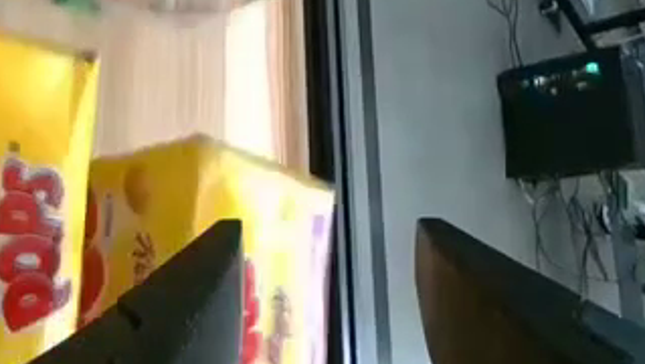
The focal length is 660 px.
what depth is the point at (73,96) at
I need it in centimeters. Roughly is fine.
Around 11 cm.

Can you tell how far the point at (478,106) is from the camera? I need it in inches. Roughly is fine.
It's roughly 105 in from the lens.

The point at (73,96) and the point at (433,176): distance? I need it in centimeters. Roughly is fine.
I get 224 cm.

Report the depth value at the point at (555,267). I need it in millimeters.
I'd estimate 3013 mm.

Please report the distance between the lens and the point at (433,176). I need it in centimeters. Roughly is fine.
Depth: 231 cm.

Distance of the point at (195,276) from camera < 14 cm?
yes

